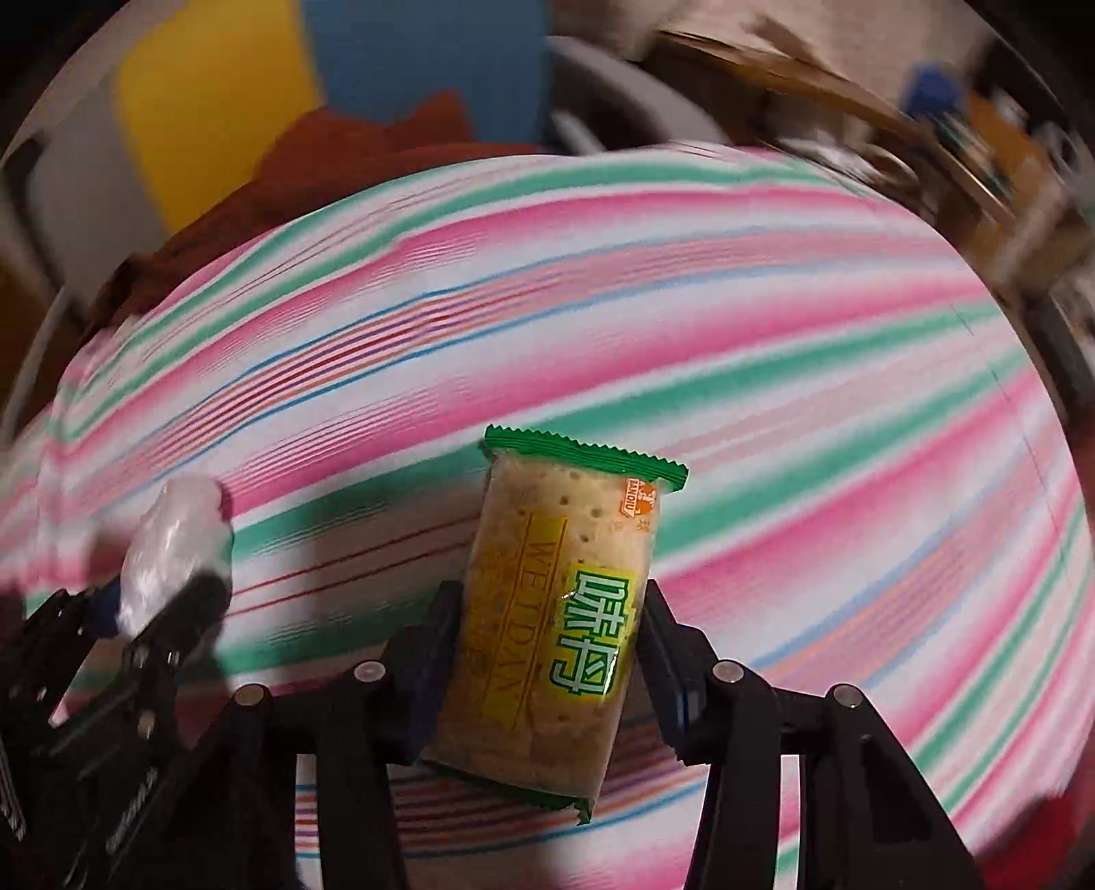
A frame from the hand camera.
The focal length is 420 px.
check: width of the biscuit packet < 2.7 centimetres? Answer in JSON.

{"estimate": false}

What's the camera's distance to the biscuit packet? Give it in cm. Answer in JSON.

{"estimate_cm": 9.5}

